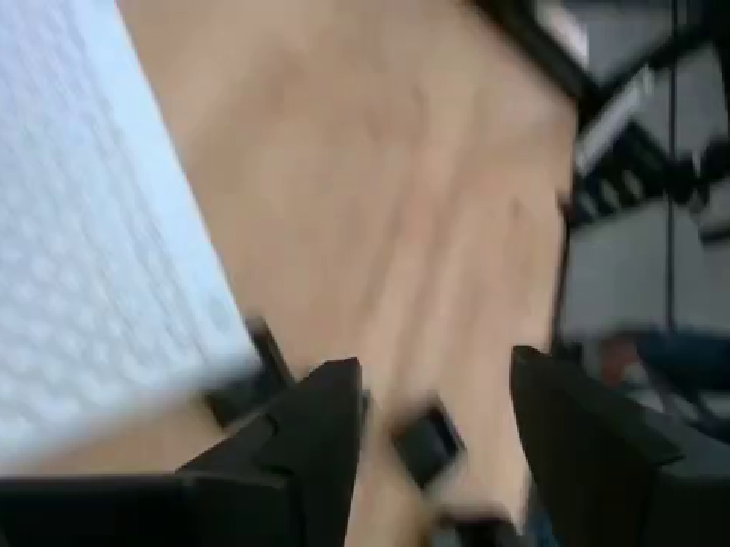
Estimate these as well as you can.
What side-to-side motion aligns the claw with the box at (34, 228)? Left: 15.2 centimeters
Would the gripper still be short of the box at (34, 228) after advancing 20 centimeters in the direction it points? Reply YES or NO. NO
